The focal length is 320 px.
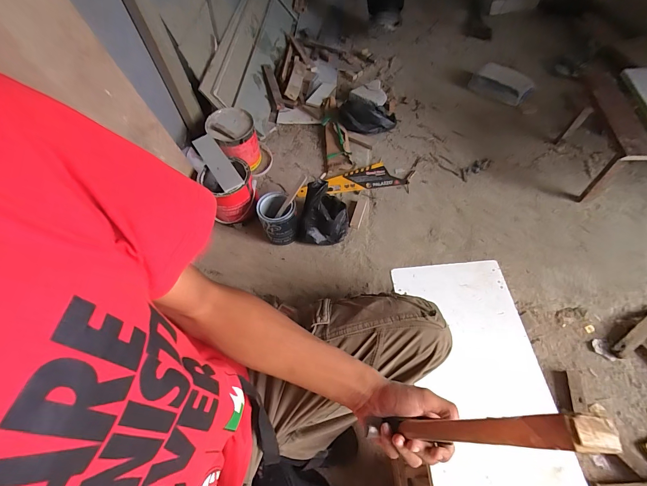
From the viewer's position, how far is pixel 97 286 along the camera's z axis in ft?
0.646

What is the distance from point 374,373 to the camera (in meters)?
0.412

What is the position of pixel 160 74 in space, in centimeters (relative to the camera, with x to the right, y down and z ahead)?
(-47.6, -49.2, 94.2)

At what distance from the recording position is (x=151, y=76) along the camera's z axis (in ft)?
3.065

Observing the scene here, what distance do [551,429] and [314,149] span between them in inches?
43.61

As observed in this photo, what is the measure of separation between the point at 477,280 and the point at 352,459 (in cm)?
47.5

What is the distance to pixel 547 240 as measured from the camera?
0.938 m

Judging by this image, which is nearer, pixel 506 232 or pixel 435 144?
pixel 506 232

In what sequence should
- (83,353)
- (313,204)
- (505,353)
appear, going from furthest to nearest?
1. (313,204)
2. (505,353)
3. (83,353)

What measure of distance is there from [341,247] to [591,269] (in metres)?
0.693

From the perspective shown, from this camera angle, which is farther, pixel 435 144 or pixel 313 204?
pixel 435 144

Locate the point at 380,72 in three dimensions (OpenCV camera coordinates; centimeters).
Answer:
(25.2, -75.2, 142.3)

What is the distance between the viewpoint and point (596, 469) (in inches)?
27.34

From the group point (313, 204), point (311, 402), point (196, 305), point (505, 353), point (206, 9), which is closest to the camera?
point (196, 305)

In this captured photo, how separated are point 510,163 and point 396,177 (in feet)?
1.304

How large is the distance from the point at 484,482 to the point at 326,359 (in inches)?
12.79

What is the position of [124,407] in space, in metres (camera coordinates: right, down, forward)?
(-0.124, 0.103, 0.201)

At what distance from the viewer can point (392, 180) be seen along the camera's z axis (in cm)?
107.4

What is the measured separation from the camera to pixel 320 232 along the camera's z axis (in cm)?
93.2

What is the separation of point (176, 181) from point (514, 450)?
0.610m

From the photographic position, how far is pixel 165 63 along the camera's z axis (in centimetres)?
92.7

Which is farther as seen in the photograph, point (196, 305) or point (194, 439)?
point (196, 305)

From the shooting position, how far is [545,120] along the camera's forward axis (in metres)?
1.174
